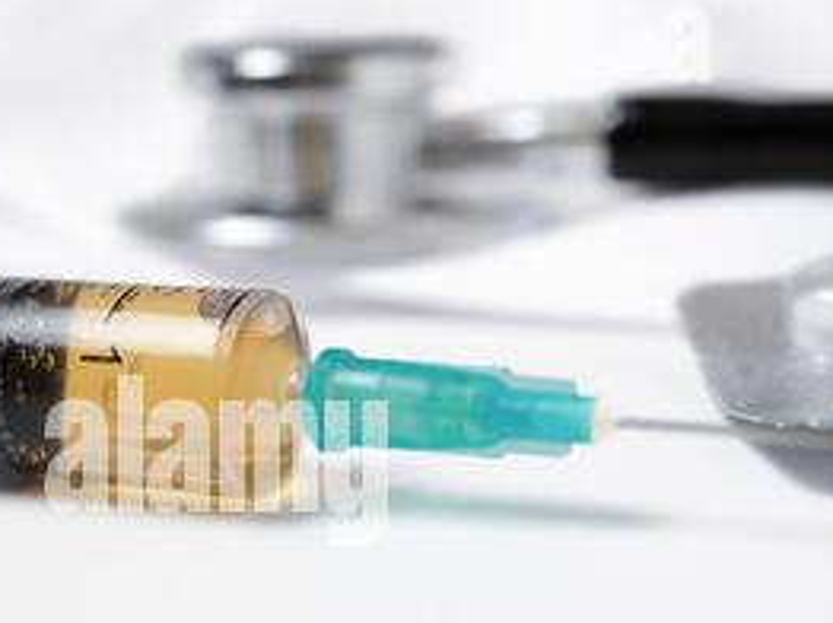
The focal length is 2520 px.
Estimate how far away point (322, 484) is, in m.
0.234
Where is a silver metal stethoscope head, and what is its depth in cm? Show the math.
Position in the image: (341, 154)
Opposite edges: (131, 211), (596, 135)
Size in pixels = sqrt((596 - 131)**2 + (211 - 135)**2) = 471 px
True size ~ 5.5 cm
Distance from the camera = focal length * true size / size in pixels = 2520 * 5.5 / 471 = 29.4 cm
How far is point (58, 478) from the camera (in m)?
0.233
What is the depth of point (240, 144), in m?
0.297
